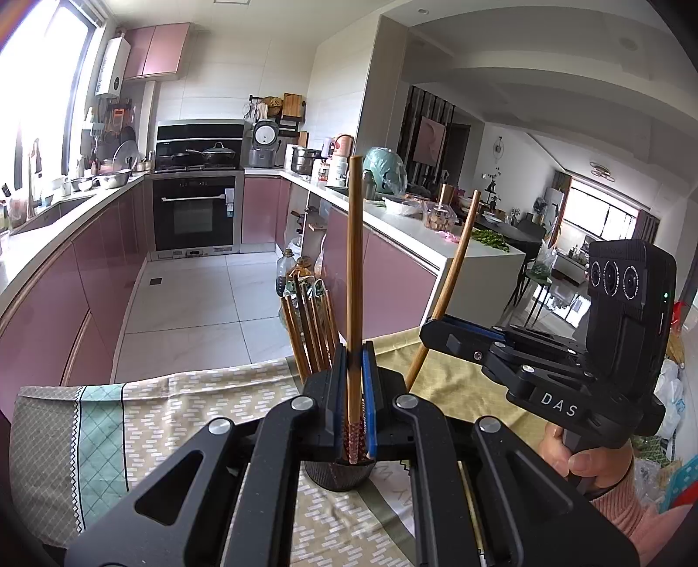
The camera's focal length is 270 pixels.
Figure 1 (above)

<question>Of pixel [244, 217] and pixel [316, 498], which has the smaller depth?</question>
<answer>That's pixel [316, 498].</answer>
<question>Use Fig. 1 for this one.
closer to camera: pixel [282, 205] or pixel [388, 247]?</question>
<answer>Pixel [388, 247], it seems.</answer>
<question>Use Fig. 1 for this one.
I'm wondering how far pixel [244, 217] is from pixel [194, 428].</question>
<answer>Just about 224.6 centimetres.</answer>
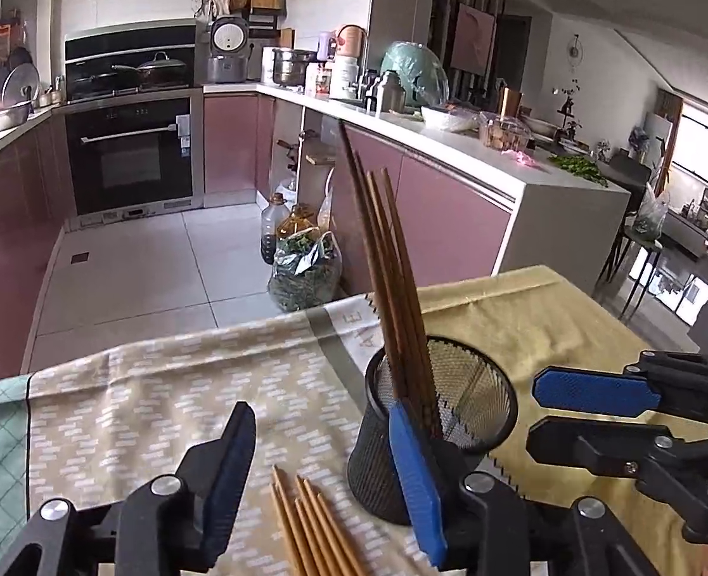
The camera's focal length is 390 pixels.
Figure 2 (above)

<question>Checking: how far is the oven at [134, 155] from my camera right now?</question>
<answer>Approximately 192.8 centimetres.</answer>
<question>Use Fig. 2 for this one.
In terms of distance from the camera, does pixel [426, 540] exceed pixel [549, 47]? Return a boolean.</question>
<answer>False</answer>
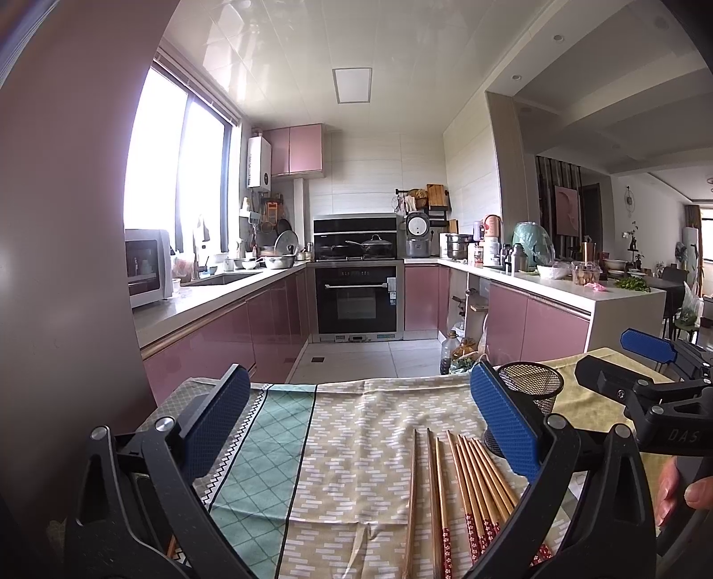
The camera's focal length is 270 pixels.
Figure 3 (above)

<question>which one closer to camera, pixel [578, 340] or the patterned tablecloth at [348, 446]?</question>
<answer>It's the patterned tablecloth at [348, 446].</answer>
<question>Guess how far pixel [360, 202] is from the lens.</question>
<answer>Looks like 295.8 centimetres.</answer>
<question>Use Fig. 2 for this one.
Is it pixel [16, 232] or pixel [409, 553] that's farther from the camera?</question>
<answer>It's pixel [16, 232].</answer>
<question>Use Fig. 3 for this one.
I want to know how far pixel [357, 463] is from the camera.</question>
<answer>The depth is 27.4 centimetres.</answer>
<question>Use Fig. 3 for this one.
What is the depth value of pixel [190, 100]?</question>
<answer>Maybe 137.9 centimetres.</answer>
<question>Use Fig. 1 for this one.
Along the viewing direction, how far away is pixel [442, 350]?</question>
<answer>Around 15.5 centimetres.</answer>
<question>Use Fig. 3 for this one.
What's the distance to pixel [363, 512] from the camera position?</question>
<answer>19.8 centimetres.</answer>
